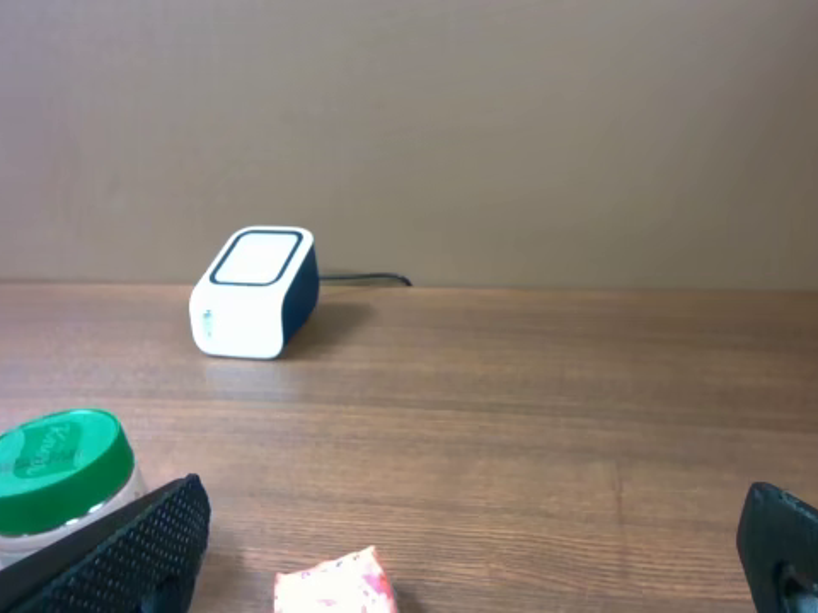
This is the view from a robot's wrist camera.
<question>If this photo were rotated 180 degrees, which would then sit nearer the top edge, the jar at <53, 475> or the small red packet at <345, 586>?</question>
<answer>the small red packet</answer>
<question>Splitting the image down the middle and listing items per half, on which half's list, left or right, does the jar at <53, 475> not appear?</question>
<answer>right</answer>
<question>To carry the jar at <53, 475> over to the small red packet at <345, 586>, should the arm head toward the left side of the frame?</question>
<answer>no</answer>
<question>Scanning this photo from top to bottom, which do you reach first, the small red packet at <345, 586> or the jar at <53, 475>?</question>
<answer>the jar</answer>
